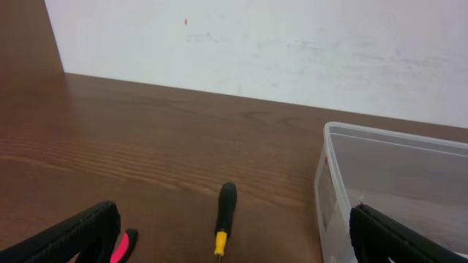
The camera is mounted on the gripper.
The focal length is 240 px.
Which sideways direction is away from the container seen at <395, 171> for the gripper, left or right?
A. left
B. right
A
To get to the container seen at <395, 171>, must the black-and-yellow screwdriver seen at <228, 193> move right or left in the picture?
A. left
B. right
B
